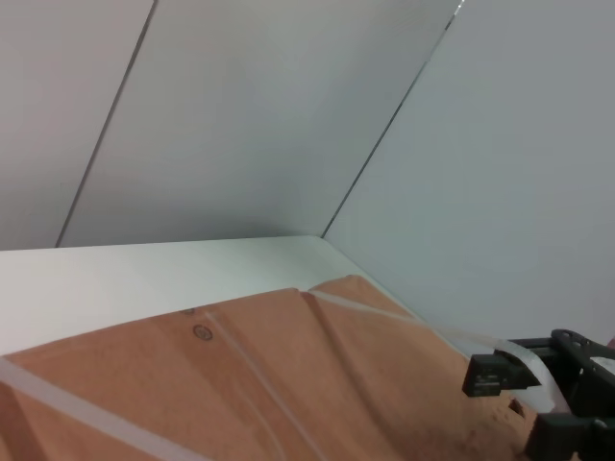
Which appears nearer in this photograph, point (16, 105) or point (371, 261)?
point (16, 105)

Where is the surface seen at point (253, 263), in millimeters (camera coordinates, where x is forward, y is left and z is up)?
(727, 60, -38)

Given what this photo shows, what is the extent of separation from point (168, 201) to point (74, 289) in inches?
7.71

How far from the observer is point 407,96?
82.8cm

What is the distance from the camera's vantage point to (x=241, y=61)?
2.043 ft

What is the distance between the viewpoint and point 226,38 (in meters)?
0.595

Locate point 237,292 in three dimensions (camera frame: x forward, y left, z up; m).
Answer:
(0.644, 0.070, -0.065)

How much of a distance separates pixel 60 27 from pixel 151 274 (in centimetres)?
24.1

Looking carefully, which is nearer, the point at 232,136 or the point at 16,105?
the point at 16,105

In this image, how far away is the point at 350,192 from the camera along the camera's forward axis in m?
0.888

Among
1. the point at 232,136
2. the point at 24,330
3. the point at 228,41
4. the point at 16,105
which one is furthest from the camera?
the point at 232,136

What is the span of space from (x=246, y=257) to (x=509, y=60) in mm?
416

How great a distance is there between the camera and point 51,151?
0.555 m

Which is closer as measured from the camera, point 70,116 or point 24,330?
point 24,330

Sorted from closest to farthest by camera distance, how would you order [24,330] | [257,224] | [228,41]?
[24,330] → [228,41] → [257,224]

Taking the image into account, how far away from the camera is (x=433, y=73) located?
31.65 inches

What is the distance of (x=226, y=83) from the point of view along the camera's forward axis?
0.628m

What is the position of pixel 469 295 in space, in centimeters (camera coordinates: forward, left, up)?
(78.3, -22.4, -8.3)

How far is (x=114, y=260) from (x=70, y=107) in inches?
5.98

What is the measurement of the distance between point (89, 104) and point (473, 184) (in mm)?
484

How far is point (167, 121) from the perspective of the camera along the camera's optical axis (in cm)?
61.4

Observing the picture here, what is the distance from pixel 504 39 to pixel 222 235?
1.445 feet

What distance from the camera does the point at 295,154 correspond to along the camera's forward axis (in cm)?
76.5
